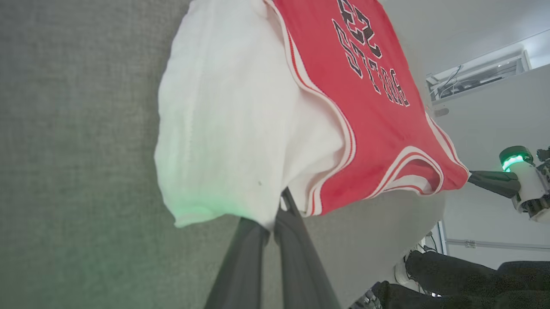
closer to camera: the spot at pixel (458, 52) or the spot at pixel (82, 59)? spot at pixel (82, 59)
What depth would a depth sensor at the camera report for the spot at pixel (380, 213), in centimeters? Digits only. 30.6
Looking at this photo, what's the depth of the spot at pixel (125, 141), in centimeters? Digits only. 11.4
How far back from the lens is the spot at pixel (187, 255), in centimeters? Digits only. 12.8
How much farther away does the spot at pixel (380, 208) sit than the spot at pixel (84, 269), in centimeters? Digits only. 20.8
